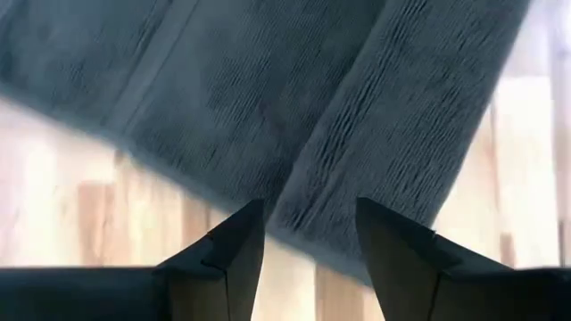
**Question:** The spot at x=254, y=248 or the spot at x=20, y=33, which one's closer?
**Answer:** spot at x=254, y=248

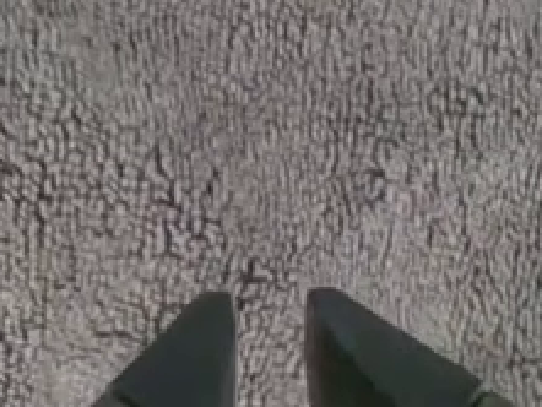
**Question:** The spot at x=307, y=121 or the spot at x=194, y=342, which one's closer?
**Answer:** spot at x=194, y=342

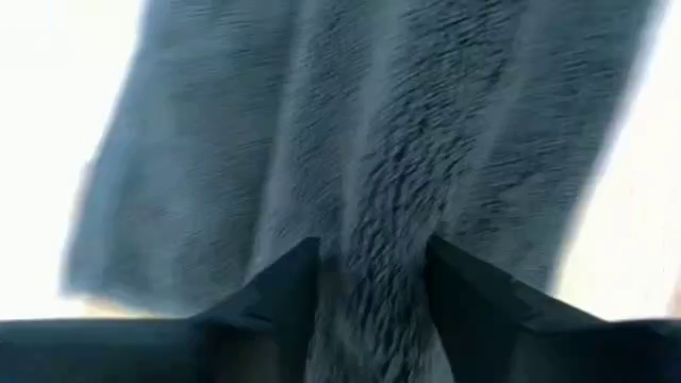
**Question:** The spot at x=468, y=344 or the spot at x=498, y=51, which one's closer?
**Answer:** spot at x=468, y=344

